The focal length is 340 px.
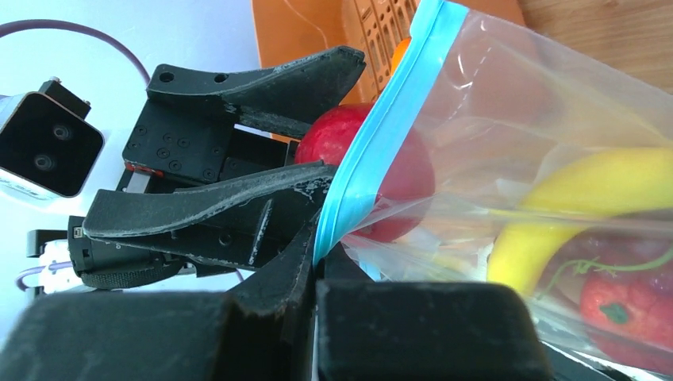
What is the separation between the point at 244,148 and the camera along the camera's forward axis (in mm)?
209

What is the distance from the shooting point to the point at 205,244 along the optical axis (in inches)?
6.34

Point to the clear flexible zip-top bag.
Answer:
[523,103]

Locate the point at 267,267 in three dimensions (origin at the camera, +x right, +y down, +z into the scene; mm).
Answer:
(-19, 22, 97)

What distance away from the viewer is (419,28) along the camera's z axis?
11.5 cm

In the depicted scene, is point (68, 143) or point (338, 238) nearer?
point (338, 238)

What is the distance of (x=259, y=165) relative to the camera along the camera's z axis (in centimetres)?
19.8

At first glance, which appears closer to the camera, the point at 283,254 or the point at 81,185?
the point at 283,254

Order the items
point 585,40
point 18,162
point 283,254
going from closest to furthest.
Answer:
point 283,254 < point 18,162 < point 585,40

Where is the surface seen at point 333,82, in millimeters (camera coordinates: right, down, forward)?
(0, -50, 161)

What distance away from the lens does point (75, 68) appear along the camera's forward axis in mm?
682

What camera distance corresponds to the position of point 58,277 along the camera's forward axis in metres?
0.366

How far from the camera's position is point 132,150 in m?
0.177

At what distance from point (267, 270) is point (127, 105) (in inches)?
31.41

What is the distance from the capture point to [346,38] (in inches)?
20.70

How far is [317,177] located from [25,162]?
143mm

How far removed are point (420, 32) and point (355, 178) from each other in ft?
0.178

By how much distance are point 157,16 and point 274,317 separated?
0.872 metres

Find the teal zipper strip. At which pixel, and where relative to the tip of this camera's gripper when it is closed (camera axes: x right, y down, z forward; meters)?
[381,134], offset (0.023, -0.037, -0.030)
